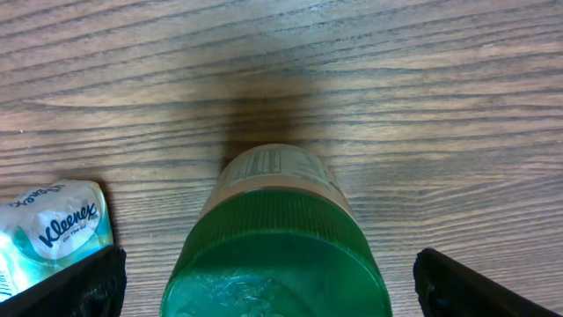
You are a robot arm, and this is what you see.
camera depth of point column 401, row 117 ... 147 millimetres.
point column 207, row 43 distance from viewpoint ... 135 millimetres.
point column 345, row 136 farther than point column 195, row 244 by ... 75 millimetres.
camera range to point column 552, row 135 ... 150 millimetres.
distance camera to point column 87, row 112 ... 144 millimetres.
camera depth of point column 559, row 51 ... 138 millimetres.
